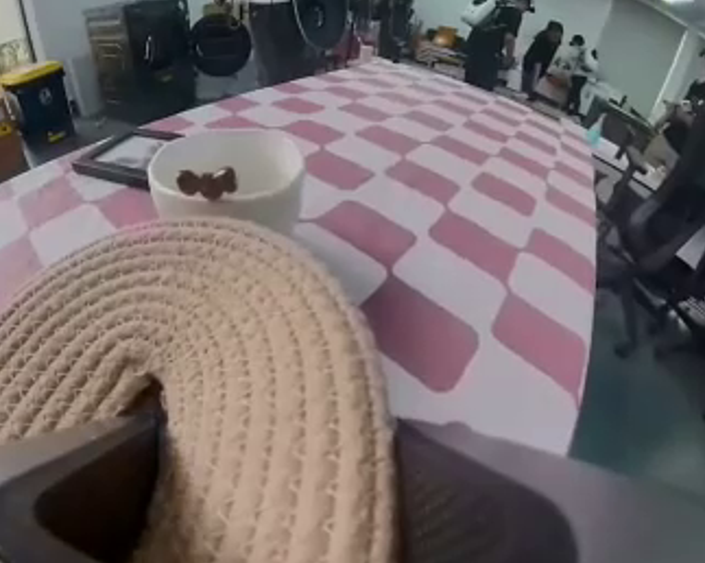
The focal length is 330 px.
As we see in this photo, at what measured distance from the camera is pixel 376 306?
9.69 inches

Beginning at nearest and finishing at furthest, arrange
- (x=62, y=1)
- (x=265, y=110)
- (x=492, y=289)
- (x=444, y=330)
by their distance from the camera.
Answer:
(x=444, y=330) < (x=492, y=289) < (x=265, y=110) < (x=62, y=1)

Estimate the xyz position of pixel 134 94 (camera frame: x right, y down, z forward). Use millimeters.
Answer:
(-1447, -1312, 1731)

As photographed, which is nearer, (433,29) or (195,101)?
(195,101)

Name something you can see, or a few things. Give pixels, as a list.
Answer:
- woven lid (212, 367)

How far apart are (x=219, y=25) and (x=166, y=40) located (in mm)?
403

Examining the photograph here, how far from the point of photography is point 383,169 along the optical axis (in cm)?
39.3

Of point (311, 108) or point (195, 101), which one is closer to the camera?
point (311, 108)

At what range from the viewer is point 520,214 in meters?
0.386

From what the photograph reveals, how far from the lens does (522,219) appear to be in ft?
1.244

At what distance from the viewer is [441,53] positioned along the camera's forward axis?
5.752 metres

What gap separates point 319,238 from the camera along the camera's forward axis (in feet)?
0.932

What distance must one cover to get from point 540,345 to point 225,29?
2.686 metres

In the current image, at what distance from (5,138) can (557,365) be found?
8.450 ft

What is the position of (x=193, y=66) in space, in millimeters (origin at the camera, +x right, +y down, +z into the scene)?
(-1173, -1712, 2070)

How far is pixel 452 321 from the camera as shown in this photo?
252 mm

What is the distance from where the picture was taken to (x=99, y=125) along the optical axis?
6.059 feet

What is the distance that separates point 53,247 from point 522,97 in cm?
484.2
